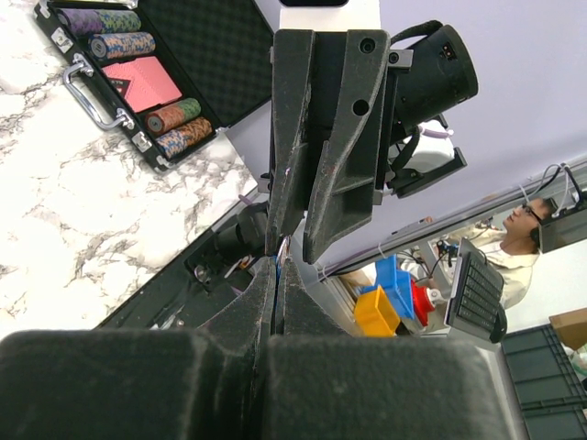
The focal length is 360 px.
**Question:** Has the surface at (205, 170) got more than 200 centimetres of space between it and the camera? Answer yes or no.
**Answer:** No.

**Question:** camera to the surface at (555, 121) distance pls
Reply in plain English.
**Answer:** Depth: 69.8 centimetres.

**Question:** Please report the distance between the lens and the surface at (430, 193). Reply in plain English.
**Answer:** That's 82.9 centimetres.

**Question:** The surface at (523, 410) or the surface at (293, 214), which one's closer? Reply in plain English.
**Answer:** That would be the surface at (293, 214).

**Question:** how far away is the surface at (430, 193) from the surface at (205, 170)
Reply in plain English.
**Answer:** Best guess: 50.7 centimetres.

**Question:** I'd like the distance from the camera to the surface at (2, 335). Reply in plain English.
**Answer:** I'd estimate 36.0 centimetres.

